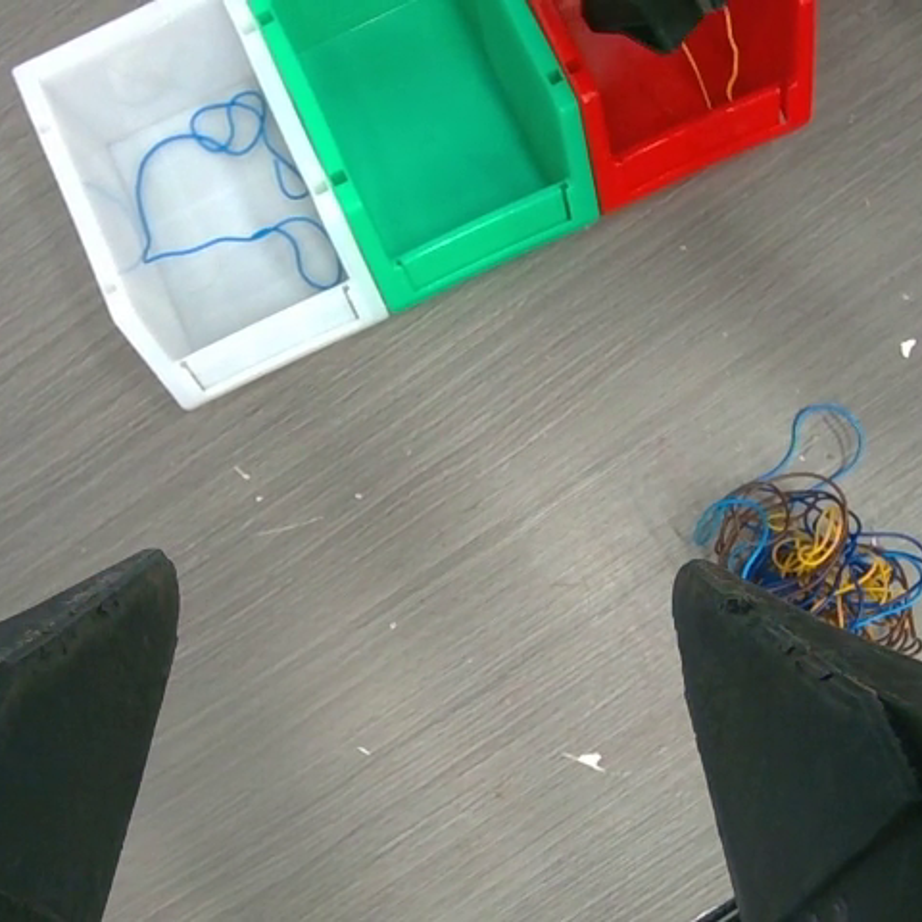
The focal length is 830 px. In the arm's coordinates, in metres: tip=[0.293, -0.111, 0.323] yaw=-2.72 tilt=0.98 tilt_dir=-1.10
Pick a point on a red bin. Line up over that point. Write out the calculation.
Red bin: pixel (682, 106)
Spot straight below the gripper: (473, 560)
Offset right in the image ≈ 0.118 m
Offset up in the image ≈ 0.251 m
Image right, in the arm's axes = (cos(yaw), sin(yaw)) = (cos(-2.72), sin(-2.72)) = (-0.912, -0.409)
Image up, in the arm's axes = (-sin(yaw), cos(yaw)) = (0.409, -0.912)
Move = offset right * image right + offset up * image up = 0.118 * (-0.912, -0.409) + 0.251 * (0.409, -0.912) = (-0.005, -0.277) m
Target = tip + move = (0.293, -0.111) + (-0.005, -0.277) = (0.288, -0.388) m
Length of the move = sqrt((-0.005)^2 + (-0.277)^2) = 0.277 m
Lined up before the move (within 0.02 m)? 0.277 >= 0.02, so no
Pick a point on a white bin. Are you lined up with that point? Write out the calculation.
White bin: pixel (200, 302)
Spot straight below the gripper: (473, 560)
Offset right in the image ≈ -0.155 m
Offset up in the image ≈ 0.146 m
Image right, in the arm's axes = (cos(yaw), sin(yaw)) = (cos(-2.72), sin(-2.72)) = (-0.912, -0.409)
Image up, in the arm's axes = (-sin(yaw), cos(yaw)) = (0.409, -0.912)
Move = offset right * image right + offset up * image up = -0.155 * (-0.912, -0.409) + 0.146 * (0.409, -0.912) = (0.201, -0.070) m
Target = tip + move = (0.293, -0.111) + (0.201, -0.070) = (0.494, -0.181) m
Length of the move = sqrt(0.201^2 + (-0.070)^2) = 0.213 m
Lined up (within 0.02 m)? 0.213 >= 0.02, so no
